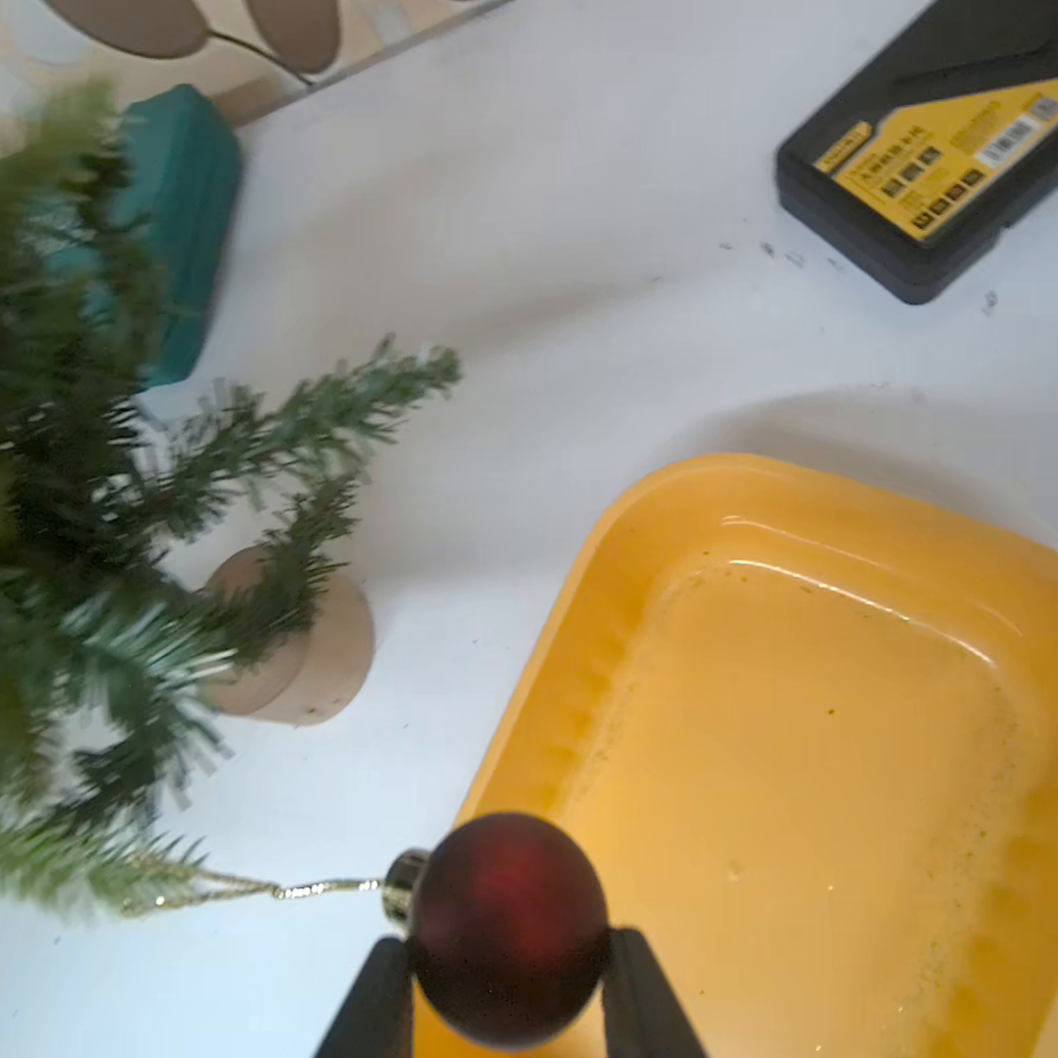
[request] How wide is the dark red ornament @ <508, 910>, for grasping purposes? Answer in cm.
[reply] 2.7 centimeters
